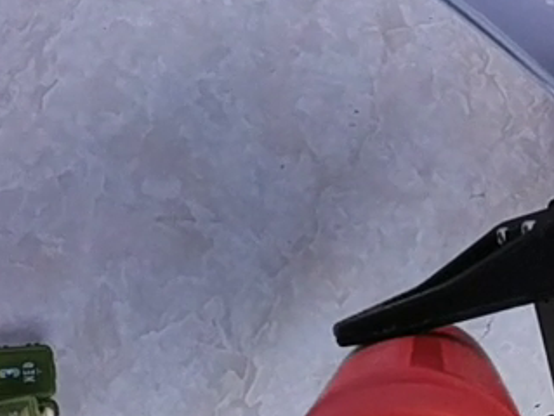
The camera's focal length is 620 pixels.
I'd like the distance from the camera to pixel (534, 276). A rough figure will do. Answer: 6 inches
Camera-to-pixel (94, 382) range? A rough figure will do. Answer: 13 inches
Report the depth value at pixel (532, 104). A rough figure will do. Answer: 20 inches
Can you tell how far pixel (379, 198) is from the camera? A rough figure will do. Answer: 17 inches
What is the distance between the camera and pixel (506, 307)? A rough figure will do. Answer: 6 inches
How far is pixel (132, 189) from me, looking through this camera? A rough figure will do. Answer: 15 inches
